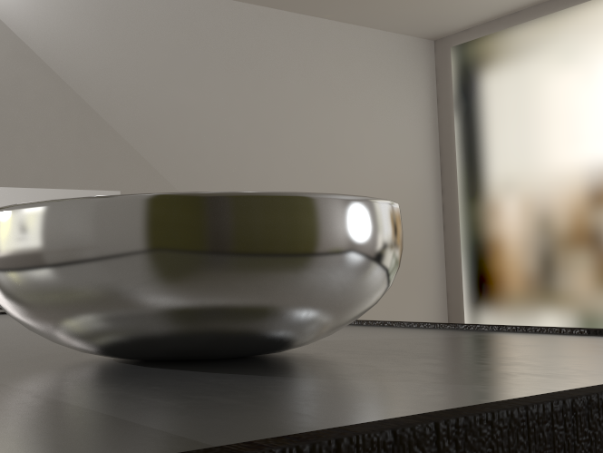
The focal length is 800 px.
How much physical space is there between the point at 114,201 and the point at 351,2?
14.3 feet

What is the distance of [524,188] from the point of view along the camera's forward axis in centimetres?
487

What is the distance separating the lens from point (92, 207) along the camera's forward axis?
456 mm

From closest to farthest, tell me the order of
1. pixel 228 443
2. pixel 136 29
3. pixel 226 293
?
1. pixel 228 443
2. pixel 226 293
3. pixel 136 29

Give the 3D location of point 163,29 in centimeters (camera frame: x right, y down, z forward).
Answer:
(-73, -104, 418)

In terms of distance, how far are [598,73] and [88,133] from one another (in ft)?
9.03

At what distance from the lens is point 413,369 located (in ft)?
1.54

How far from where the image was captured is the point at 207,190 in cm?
428

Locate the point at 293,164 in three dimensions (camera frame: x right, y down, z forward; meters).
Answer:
(-0.05, -0.36, 4.65)

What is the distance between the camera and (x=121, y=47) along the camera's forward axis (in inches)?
158

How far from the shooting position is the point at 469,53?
5.21 meters

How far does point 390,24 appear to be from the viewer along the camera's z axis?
200 inches

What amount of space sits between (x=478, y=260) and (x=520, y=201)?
0.47m

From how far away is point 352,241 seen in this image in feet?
1.64

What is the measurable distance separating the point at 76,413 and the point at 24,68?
12.1 feet

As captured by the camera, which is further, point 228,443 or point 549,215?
point 549,215

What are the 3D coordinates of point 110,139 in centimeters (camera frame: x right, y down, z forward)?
(-95, -43, 395)

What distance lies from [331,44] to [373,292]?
4.51 metres

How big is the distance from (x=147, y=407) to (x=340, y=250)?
0.59ft

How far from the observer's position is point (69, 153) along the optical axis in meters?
3.81

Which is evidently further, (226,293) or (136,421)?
(226,293)

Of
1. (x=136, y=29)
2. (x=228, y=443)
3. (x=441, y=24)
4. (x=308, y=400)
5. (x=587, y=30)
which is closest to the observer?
(x=228, y=443)

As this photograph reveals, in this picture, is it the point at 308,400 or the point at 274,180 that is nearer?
the point at 308,400
